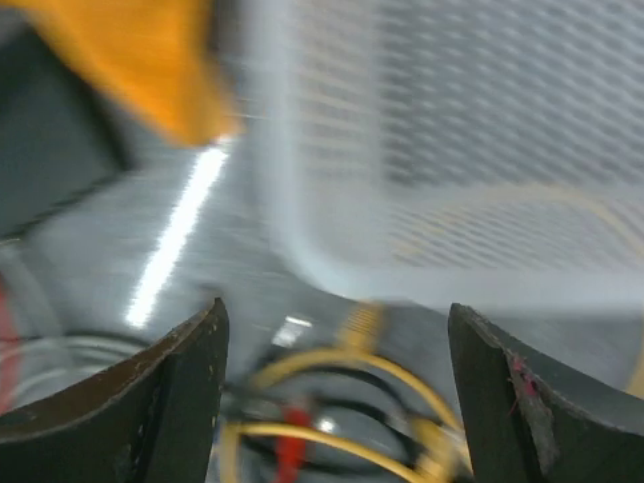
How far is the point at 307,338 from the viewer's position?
338mm

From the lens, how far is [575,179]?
0.294 meters

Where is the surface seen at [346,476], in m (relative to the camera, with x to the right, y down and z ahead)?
(0.016, 0.157, 0.344)

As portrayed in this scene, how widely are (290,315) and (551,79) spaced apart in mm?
211

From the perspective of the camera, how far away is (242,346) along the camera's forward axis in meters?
0.347

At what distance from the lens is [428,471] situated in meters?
0.323

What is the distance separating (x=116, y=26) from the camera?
0.898ft

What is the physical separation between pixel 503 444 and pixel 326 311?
0.236m

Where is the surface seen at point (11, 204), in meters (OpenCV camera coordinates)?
(-0.196, -0.023, 0.336)

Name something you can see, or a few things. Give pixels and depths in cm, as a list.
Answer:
- switch (2, 152): 33.4 cm

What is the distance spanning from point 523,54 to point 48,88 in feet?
0.930

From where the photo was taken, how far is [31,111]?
0.328 meters

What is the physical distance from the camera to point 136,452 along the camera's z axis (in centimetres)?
8.6

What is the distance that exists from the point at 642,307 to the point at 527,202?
112 millimetres

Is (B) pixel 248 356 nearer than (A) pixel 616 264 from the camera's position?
No

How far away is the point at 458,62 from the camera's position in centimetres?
29.7

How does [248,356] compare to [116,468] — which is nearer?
[116,468]

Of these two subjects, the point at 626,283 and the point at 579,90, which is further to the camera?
the point at 579,90
